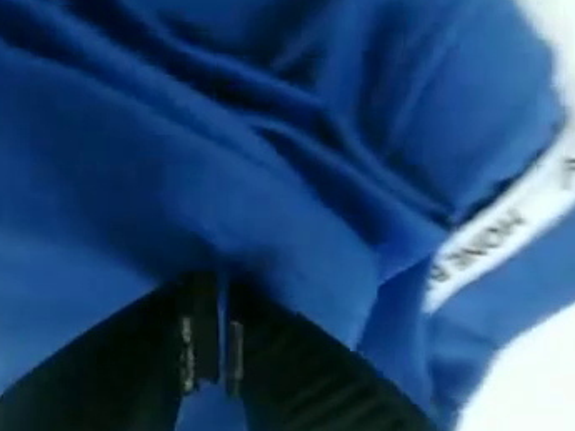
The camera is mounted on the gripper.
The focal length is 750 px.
I need to know: is pixel 272,253 over 100 millimetres from the camera? Return a boolean. -> true
I need to know: is pixel 90,343 over 50 millimetres from the camera? Return a boolean. -> true
I need to know: is pixel 177,190 over 60 millimetres from the camera? Return a boolean. -> true
I need to know: is pixel 24,15 over 220 millimetres from the camera? Return a boolean. -> false
